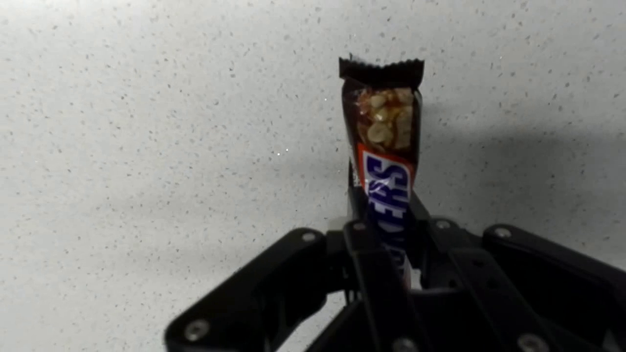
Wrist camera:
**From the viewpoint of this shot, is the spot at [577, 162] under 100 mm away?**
No.

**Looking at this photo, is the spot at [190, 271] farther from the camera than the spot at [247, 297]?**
Yes.

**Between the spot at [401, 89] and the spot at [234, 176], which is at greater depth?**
The spot at [234, 176].

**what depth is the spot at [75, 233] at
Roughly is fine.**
Approximately 309 mm.

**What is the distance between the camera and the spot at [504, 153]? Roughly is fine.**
Approximately 247 mm.

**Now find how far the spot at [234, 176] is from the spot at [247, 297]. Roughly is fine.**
Approximately 191 mm.

